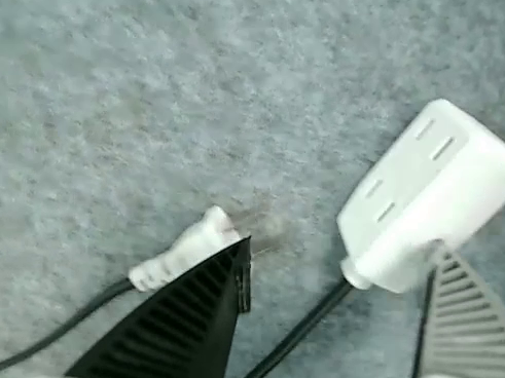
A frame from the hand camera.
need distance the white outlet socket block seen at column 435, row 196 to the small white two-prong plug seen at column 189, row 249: ~3.0 inches
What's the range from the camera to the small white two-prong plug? Roughly 5.8 inches from the viewpoint.
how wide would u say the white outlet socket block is Just about 1.3 inches.
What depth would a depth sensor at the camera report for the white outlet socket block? 4.5 inches, roughly.
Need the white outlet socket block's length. 2.0 inches or so.
